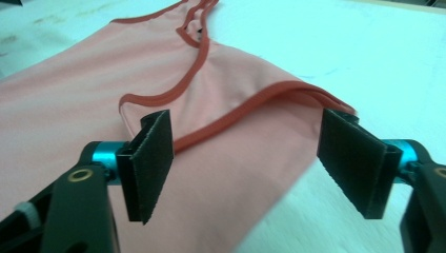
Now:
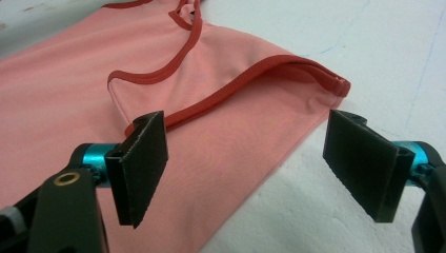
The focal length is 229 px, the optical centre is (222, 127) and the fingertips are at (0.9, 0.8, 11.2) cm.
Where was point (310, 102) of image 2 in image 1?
[316, 127]
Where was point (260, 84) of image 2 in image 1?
[267, 107]
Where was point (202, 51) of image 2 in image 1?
[210, 71]
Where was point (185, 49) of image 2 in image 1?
[193, 69]
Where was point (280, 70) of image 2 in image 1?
[287, 95]
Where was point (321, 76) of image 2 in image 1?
[327, 102]
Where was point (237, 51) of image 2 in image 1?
[244, 73]
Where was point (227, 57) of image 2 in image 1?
[235, 79]
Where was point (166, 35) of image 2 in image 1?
[174, 52]
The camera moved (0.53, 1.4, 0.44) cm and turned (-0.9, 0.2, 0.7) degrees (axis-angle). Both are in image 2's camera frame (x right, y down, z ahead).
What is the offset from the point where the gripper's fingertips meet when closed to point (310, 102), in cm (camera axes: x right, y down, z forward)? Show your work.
In image 1: (316, 127)
Lens distortion: small
With the camera's turn undone = (316, 127) rotated by (0.9, -0.2, -0.7) degrees = (315, 122)
Shift in y = 122 − 102 = 20 px
Pixels from centre = 122 − 127 = -5 px
Depth = (focal length × move down − pixels from centre × move ahead) ÷ shift = (229 × 1.4 − (-5) × 0.44) ÷ 20 = (320.6 − (-2.2)) ÷ 20 = 322.8 ÷ 20 = 16.1 cm
Right of the camera = (x − centre x) × depth ÷ focal length = (310 − 222) × 16.1 ÷ 229 = 6.2 cm
Down from the camera = (y − centre y) × depth ÷ focal length = (102 − 127) × 16.1 ÷ 229 = -1.8 cm
From the fingertips = (right, down, depth) − fingertips = (6.2, -1.8, 16.1) − (0.9, 0.8, 11.2) = (5.3, -2.6, 4.9) cm
Between the fingers? no
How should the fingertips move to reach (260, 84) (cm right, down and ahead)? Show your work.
In image 1: (267, 107)
Lens distortion: small
With the camera's turn undone = (267, 107) rotated by (0.9, -0.2, -0.7) degrees = (266, 103)
Shift in y = 103 − 84 = 19 px
Pixels from centre = 103 − 127 = -24 px
Depth = (focal length × move down − pixels from centre × move ahead) ÷ shift = (229 × 1.4 − (-24) × 0.44) ÷ 19 = (320.6 − (-10.56)) ÷ 19 = 331.16 ÷ 19 = 17.4 cm
Right of the camera = (x − centre x) × depth ÷ focal length = (260 − 222) × 17.4 ÷ 229 = 2.9 cm
Down from the camera = (y − centre y) × depth ÷ focal length = (84 − 127) × 17.4 ÷ 229 = -3.3 cm
From the fingertips = (right, down, depth) − fingertips = (2.9, -3.3, 17.4) − (0.9, 0.8, 11.2) = (2.0, -4.1, 6.2) cm
Between the fingers? no
